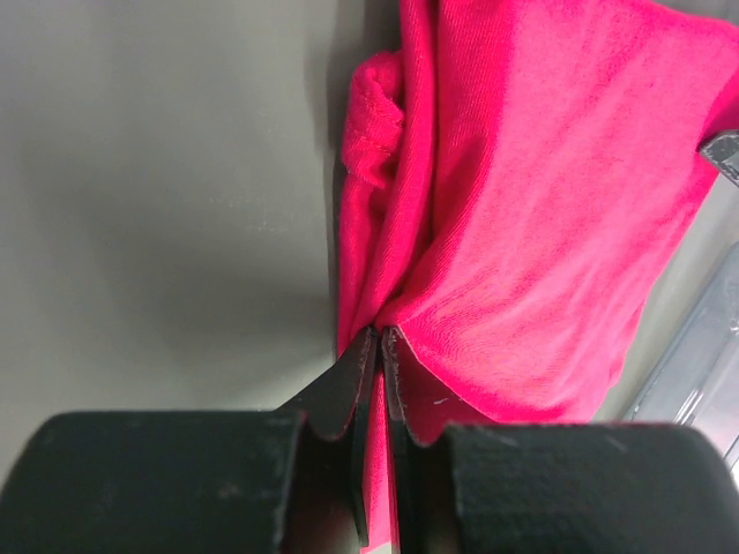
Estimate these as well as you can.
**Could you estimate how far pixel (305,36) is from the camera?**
Roughly 9.9 centimeters.

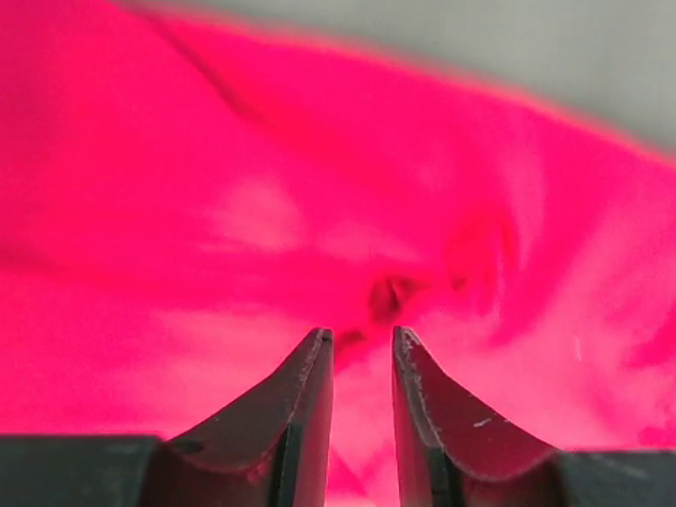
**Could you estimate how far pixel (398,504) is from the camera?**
Roughly 28.8 centimeters.

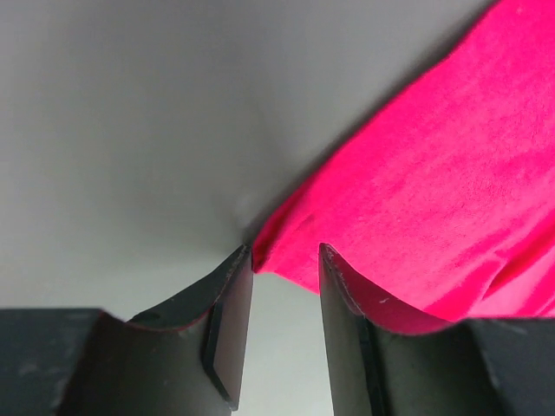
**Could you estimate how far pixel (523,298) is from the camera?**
Roughly 27.9 centimeters.

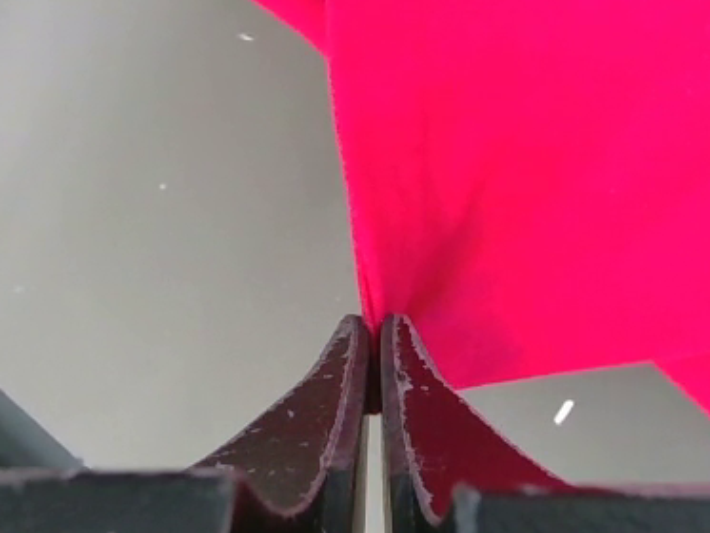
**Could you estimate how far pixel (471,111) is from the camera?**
Roughly 18.3 centimeters.

